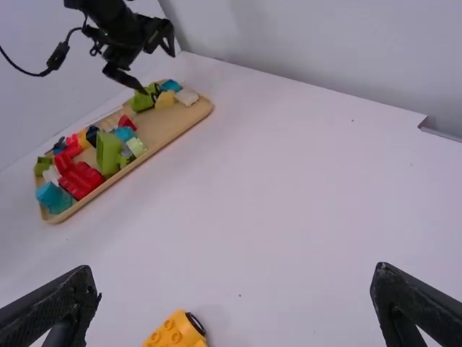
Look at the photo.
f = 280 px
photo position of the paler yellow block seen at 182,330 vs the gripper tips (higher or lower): Lower
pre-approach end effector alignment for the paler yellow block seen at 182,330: Left 4.8 centimeters, down 17.1 centimeters
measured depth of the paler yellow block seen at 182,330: 26.3 centimeters
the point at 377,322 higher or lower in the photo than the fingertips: Lower
